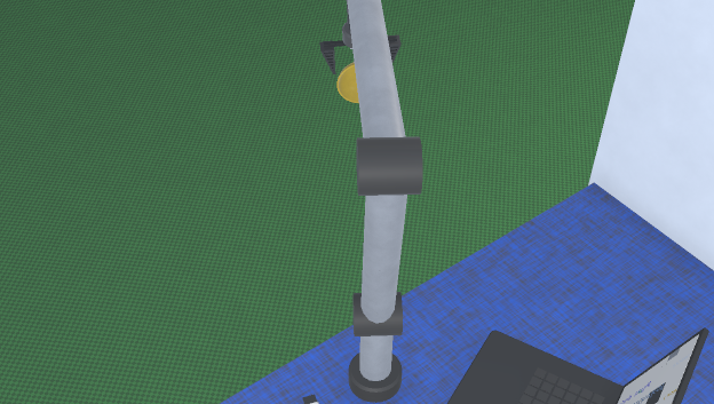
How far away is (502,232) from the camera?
2.584 m

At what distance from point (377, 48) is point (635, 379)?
2.091ft

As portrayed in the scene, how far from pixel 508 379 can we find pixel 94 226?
1.567m

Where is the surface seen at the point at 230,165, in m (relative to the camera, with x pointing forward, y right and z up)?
(2.785, -0.384, 0.111)

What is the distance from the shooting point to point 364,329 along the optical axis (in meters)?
1.255

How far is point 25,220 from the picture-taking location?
261.0cm

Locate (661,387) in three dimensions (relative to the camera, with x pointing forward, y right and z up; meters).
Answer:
(1.209, 0.415, -0.252)

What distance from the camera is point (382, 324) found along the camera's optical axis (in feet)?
4.109

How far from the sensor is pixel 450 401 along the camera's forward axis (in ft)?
4.445

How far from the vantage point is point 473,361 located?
4.627 feet

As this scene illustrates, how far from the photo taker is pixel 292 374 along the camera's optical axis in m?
1.404

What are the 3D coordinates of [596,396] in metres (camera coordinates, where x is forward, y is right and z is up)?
(1.359, 0.365, -0.296)

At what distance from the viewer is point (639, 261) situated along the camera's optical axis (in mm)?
1579

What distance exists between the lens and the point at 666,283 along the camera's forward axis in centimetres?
154.3
